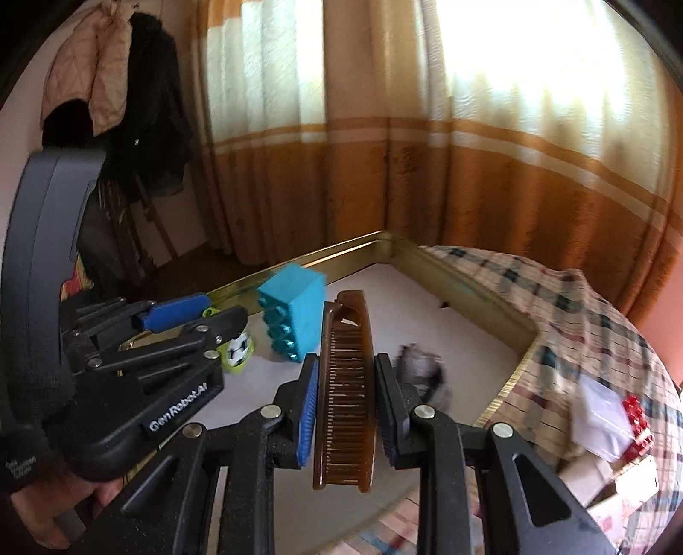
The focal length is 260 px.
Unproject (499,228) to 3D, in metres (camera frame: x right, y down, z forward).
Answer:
(0.361, -0.155, 0.522)

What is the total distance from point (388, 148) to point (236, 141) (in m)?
0.772

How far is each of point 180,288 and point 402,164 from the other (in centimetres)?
133.2

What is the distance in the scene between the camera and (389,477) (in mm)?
127

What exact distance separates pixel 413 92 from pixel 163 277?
1.529m

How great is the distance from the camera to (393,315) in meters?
0.239

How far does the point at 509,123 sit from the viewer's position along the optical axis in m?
0.392

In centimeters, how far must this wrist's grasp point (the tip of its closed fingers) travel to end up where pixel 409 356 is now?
5.7

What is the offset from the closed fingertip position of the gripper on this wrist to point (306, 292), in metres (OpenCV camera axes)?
(-0.026, -0.038, 0.043)

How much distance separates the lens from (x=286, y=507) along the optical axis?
112 millimetres

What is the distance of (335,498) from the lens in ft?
0.386

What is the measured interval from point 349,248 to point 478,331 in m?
0.151

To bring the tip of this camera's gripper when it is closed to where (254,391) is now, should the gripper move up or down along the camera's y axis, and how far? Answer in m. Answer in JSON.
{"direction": "down", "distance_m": 0.036}

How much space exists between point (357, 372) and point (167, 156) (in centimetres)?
122.7

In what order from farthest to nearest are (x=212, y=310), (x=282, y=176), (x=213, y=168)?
(x=213, y=168)
(x=282, y=176)
(x=212, y=310)

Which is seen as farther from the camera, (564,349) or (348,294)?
(564,349)

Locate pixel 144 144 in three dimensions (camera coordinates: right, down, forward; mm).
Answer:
(-844, -634, 724)

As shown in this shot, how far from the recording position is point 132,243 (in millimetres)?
1004

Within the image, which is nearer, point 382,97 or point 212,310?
point 212,310

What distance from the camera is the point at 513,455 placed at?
0.166 feet

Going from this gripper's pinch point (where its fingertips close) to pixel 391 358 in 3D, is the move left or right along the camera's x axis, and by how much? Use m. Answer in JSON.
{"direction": "right", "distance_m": 0.036}

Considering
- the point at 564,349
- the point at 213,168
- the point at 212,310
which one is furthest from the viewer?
the point at 213,168

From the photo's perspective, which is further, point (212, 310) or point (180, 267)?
point (180, 267)

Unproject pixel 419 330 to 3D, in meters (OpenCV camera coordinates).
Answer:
(0.066, 0.032, 0.224)

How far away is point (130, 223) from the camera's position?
98.0 centimetres

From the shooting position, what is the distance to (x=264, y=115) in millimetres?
771

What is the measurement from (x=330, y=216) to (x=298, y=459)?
2.382 ft
